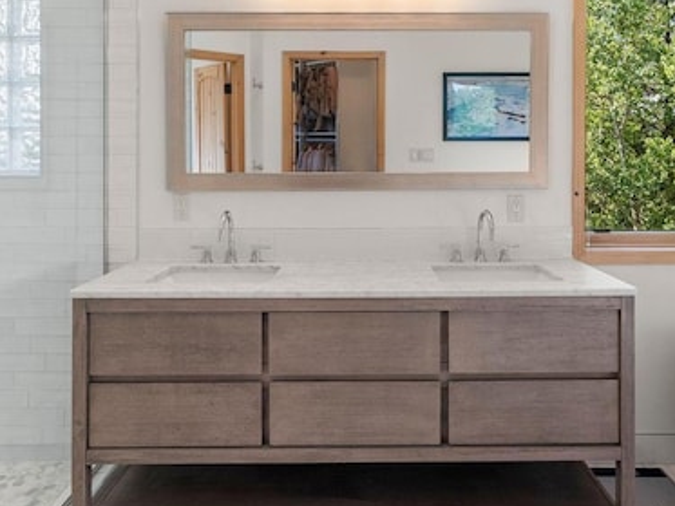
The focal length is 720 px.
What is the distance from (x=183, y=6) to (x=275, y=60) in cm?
42

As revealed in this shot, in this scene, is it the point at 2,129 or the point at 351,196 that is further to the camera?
the point at 351,196

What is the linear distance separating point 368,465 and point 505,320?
2.77ft

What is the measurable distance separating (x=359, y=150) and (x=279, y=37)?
0.54 metres

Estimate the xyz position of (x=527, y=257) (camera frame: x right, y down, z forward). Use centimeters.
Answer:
(76, 2, 285)

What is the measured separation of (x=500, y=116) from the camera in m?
2.79

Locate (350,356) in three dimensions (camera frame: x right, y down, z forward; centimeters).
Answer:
(4, 31, 223)

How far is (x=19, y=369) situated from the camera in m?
2.28

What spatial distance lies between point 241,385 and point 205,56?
4.34ft

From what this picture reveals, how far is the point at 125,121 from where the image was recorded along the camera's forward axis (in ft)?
9.32

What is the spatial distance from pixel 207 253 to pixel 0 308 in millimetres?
822

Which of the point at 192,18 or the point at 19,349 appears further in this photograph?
the point at 192,18

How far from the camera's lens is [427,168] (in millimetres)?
2817

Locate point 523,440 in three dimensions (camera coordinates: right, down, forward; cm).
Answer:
(57, 57, 223)

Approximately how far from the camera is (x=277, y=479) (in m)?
2.58

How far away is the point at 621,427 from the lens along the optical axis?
2.22 m

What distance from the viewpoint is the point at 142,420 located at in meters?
2.24

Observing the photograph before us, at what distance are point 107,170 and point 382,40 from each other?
1.20 meters

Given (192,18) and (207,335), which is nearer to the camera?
(207,335)

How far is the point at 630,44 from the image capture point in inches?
116

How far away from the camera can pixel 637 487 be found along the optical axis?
2702 mm
